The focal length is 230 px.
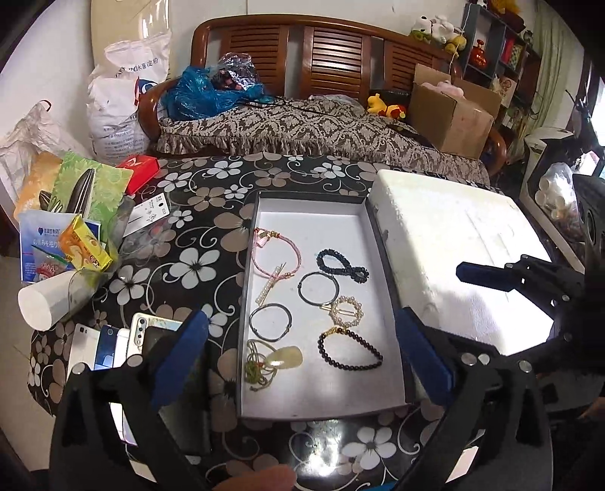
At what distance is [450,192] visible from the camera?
0.295m

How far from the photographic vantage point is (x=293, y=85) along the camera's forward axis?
1.108 metres

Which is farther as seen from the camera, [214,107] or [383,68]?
[383,68]

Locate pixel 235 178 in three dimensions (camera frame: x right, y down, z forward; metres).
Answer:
(-0.122, -0.134, 0.419)

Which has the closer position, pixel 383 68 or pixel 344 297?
pixel 344 297

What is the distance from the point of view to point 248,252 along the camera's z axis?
27.1cm

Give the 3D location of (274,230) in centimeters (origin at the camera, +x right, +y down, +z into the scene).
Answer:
(-3.6, -2.6, 34.2)

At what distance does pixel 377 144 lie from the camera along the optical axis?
784mm

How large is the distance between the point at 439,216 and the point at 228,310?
288mm

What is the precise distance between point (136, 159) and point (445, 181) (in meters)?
0.614

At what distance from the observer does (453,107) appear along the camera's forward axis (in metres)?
0.674

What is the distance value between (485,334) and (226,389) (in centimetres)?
27.2

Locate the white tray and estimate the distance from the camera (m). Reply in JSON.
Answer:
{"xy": [314, 400], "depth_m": 0.205}

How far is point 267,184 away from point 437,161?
2.571 feet

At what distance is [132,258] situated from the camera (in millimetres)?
290

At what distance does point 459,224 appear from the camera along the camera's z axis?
9.90 inches

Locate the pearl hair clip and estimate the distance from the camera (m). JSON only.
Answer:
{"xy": [347, 311], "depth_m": 0.270}

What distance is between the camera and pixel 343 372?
225mm

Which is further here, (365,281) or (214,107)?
(214,107)
